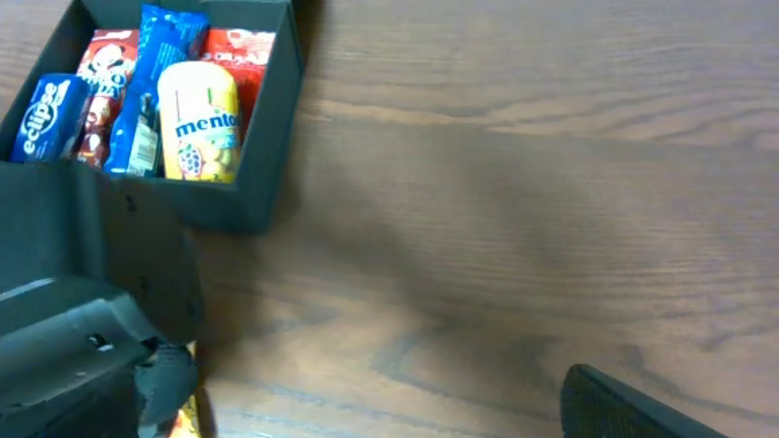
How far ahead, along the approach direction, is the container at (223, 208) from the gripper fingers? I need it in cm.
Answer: Around 22.8 centimeters.
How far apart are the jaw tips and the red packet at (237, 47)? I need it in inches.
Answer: Around 14.4 inches.
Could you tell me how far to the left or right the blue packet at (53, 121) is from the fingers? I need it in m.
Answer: 0.222 meters left.
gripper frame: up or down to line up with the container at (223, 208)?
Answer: Down.
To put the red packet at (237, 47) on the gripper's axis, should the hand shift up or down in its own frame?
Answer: Up.
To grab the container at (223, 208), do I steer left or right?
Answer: Left.
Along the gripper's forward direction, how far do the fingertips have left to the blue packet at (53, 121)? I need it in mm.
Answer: Around 262 millimeters.
